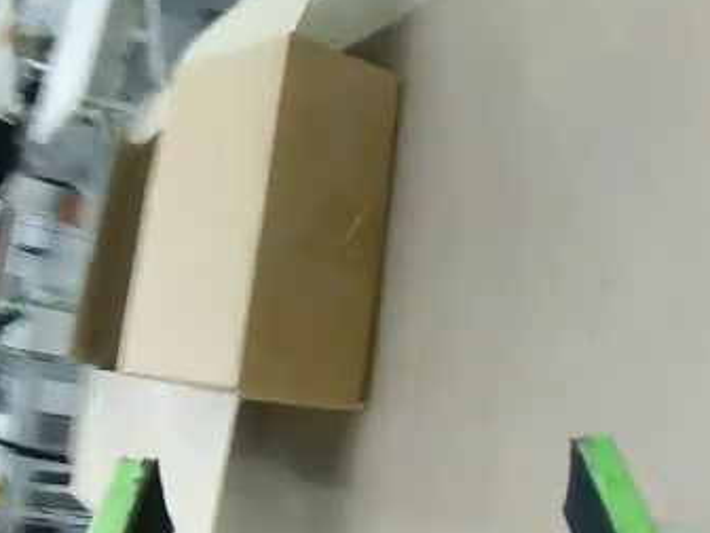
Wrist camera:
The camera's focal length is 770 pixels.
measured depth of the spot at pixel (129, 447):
608 mm
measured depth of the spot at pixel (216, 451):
472 mm
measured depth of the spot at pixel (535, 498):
385 mm
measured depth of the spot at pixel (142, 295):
536 mm
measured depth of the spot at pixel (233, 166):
505 mm
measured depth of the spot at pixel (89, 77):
1767 mm
